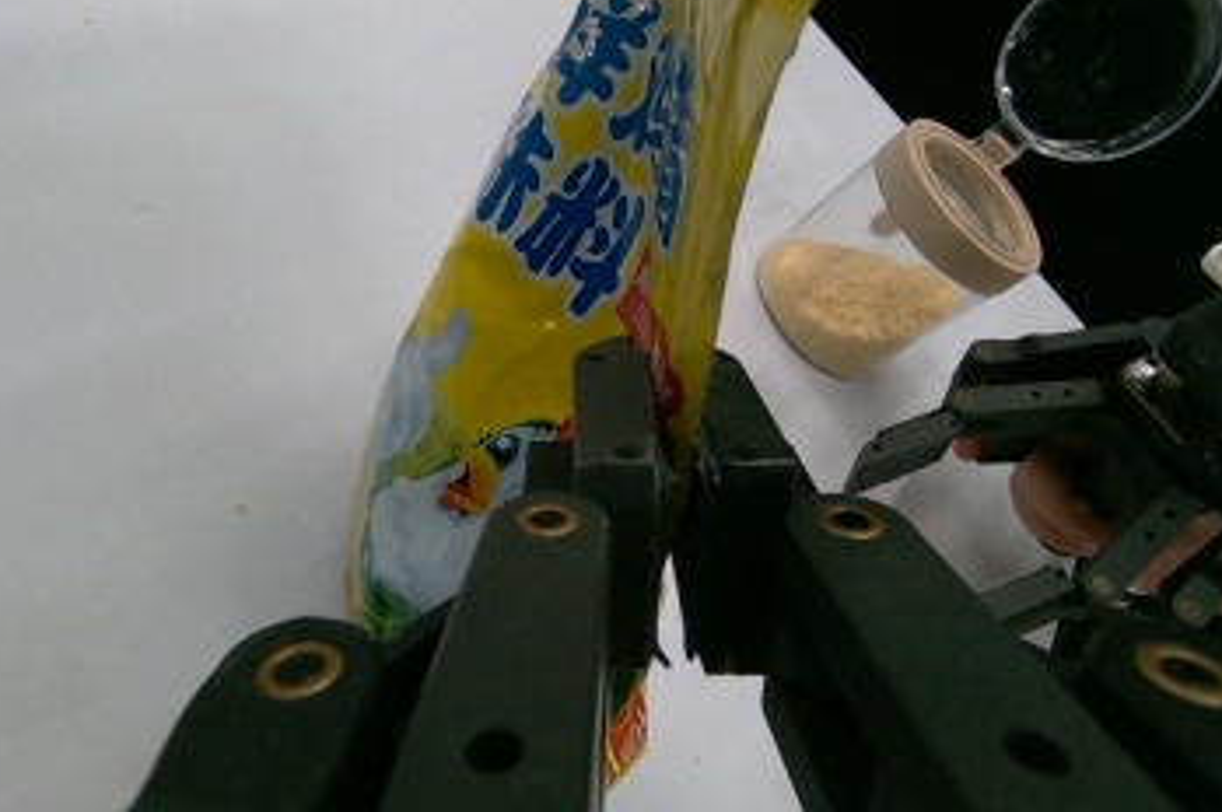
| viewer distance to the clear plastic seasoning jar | 0.295 metres |
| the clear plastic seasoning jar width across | 0.071 metres |
